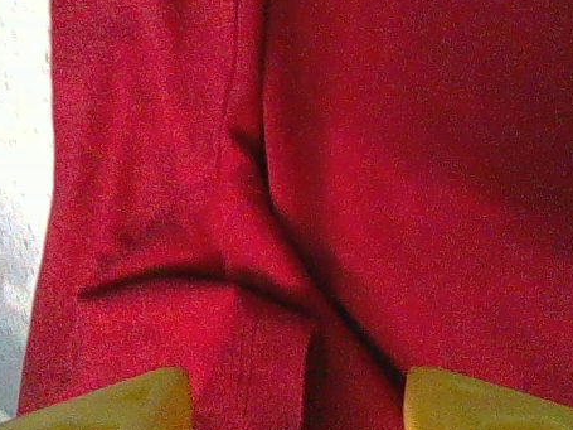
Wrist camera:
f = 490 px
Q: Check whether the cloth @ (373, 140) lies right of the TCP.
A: yep
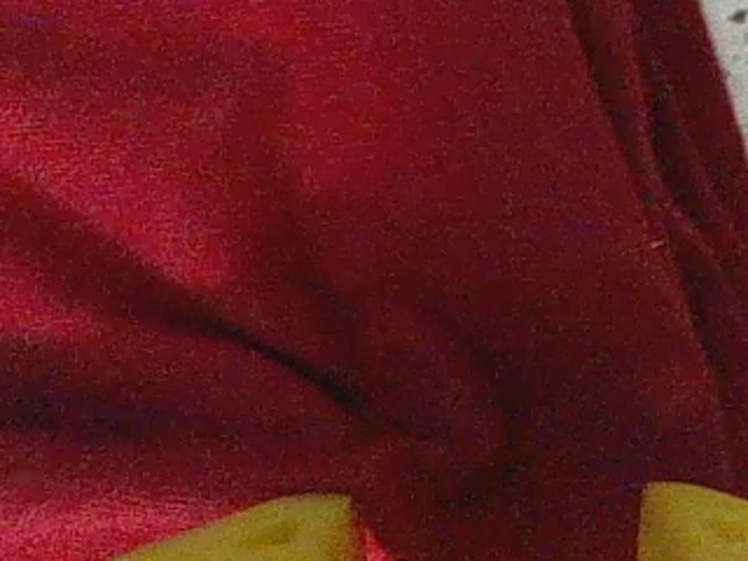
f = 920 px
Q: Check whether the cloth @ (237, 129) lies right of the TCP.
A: nope
